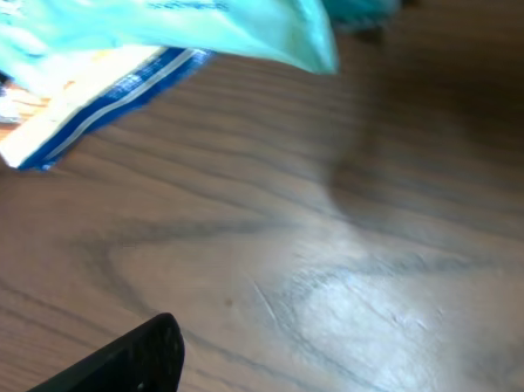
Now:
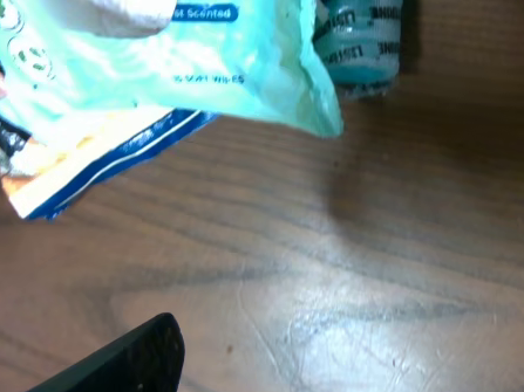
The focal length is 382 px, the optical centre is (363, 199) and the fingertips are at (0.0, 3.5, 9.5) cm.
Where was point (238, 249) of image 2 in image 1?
[235, 202]
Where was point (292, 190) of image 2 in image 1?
[288, 139]
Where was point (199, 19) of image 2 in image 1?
out of view
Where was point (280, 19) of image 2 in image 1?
out of view
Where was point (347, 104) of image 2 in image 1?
[344, 41]
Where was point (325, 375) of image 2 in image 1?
[324, 329]
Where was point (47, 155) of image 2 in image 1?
[30, 100]
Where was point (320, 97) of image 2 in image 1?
[312, 28]
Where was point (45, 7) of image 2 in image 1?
out of view
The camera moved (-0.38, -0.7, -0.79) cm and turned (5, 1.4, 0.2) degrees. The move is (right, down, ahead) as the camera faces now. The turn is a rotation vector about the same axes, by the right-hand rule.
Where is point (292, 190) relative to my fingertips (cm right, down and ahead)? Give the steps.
Match in image 1: (288, 139)
Lens distortion: small
With the camera's turn undone = (288, 139) rotated by (-5, -1.4, -0.2) degrees = (279, 173)
Disparity in y = 173 - 190 = -17 px
Pixels from centre = 173 - 199 = -26 px
Depth = (focal length × move down - pixels from centre × move ahead) / disparity = (382 × (-0.7) - (-26) × (-0.79)) / (-17) = (-267.4 - 20.54) / (-17) = -287.94 / (-17) = 16.9 cm
Right of the camera = (x - centre x) × depth / focal length = (292 - 363) × 16.9 / 382 = -3.1 cm
Down from the camera = (y - centre y) × depth / focal length = (190 - 199) × 16.9 / 382 = -0.4 cm
From the fingertips = (right, down, depth) - fingertips = (-3.1, -0.4, 16.9) - (0.0, 3.5, 9.5) = (-3.1, -3.9, 7.4) cm
If I closed now, would that point be between the fingertips? no
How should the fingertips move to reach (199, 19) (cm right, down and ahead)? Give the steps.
Match in image 1: out of view, so can't triangulate
Estimated depth ≈ 10.3 cm
Right of the camera = (x - centre x) × depth / focal length = (199 - 363) × 10.3 / 382 = -4.4 cm
Down from the camera = (y - centre y) × depth / focal length = (19 - 199) × 10.3 / 382 = -4.9 cm
From the fingertips = (right, down, depth) - fingertips = (-4.4, -4.9, 10.3) - (0.0, 3.5, 9.5) = (-4.4, -8.4, 0.8) cm
If I closed now, would that point be between the fingertips? no
